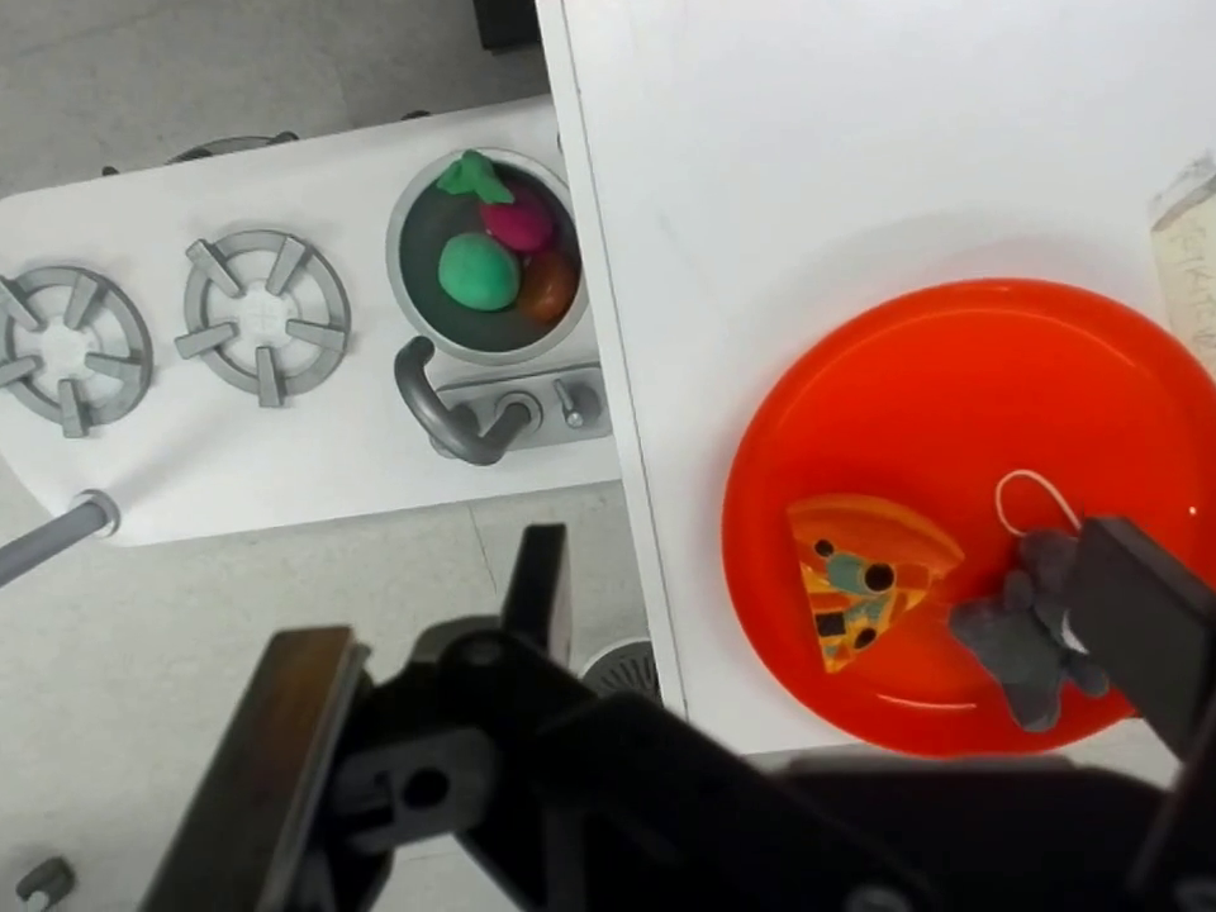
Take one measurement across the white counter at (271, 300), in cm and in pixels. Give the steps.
Actual size ≈ 30.7 cm
Opposite edges: (249, 149), (305, 522)
Size in the image = √((305 - 249)² + (522 - 149)²) = 377 px
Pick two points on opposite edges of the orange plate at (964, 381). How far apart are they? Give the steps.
Actual size ≈ 18.3 cm
Opposite edges: (815, 712), (1146, 319)
Size in the image = √((1146 - 815)² + (712 - 319)²) = 514 px
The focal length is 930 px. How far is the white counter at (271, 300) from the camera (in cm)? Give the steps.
Distance from the camera = focal length · actual size / size in the image = 930 · 30.7 / 377 = 75.7 cm
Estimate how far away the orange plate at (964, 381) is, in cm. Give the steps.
Distance from the camera = focal length · actual size / size in the image = 930 · 18.3 / 514 = 33.1 cm
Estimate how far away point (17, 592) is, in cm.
137.8
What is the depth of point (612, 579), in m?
1.31
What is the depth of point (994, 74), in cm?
31.5
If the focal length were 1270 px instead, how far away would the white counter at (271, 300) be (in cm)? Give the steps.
Distance from the camera = focal length · actual size / size in the image = 1270 · 30.7 / 377 = 103.4 cm
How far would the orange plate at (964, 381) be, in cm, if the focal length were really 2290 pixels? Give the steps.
Distance from the camera = focal length · actual size / size in the image = 2290 · 18.3 / 514 = 81.5 cm
